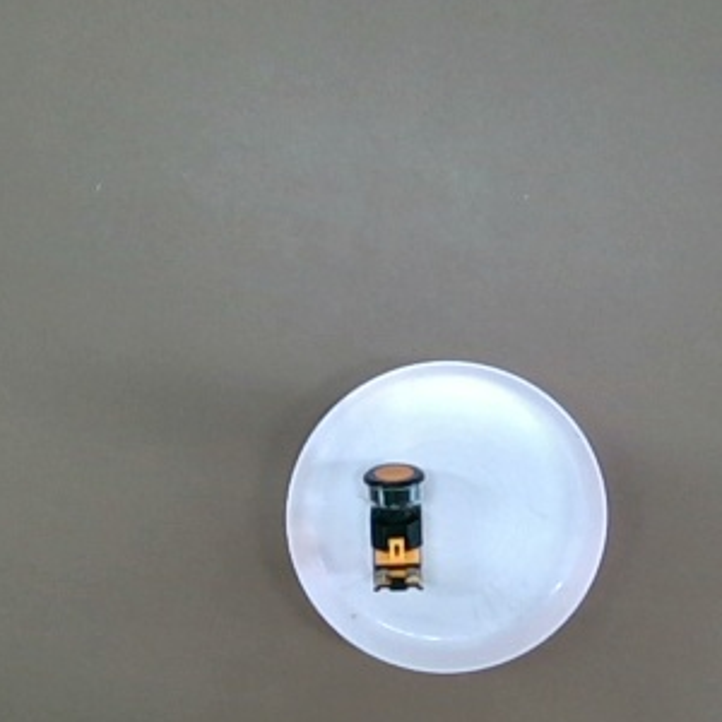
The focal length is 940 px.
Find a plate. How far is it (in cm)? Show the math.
Pixel: (513, 509)
Edges: (335, 406), (558, 629)
Size in pixels = sqrt((558 - 335)^2 + (629 - 406)^2) = 315 px
Actual size: about 18.7 cm
Distance from the camera = focal length * actual size / size in pixels = 940 * 18.7 / 315 = 55.8 cm
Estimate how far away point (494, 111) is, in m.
0.518
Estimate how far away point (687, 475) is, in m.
0.552
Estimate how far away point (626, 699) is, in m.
0.575
